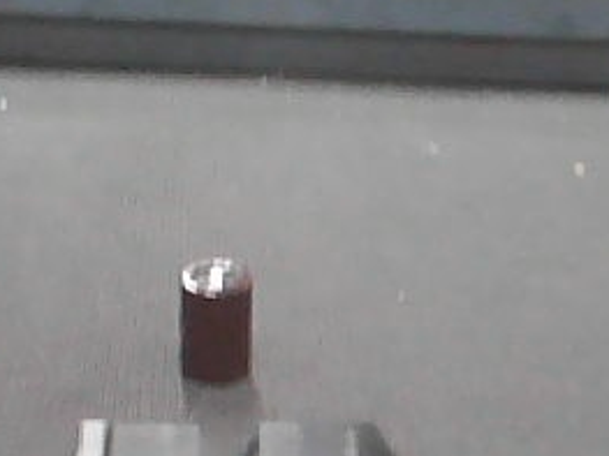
Input: Hey, how wide's the capacitor? Report lengths in cm. Round it. Number only.
Output: 3
Input: how long is the capacitor
Report lengths in cm. Round it. Number only.
Output: 5
Input: Tell me how far into the scene the capacitor sits, measured from the camera. Report lengths in cm. Round it. Number only.
Output: 45
